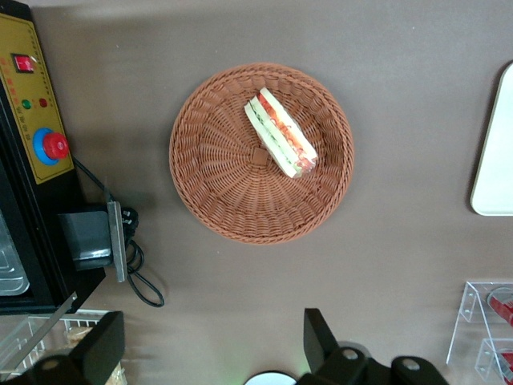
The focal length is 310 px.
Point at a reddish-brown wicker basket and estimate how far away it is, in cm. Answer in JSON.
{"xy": [224, 176], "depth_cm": 55.2}
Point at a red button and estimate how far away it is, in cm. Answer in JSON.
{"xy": [49, 145], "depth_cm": 47.8}
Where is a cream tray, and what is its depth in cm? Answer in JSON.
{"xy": [497, 160], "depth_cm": 53.4}
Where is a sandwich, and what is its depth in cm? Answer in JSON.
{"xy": [280, 132], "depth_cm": 44.5}
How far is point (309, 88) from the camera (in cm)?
45.6
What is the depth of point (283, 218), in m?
0.562
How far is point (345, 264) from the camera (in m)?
0.622
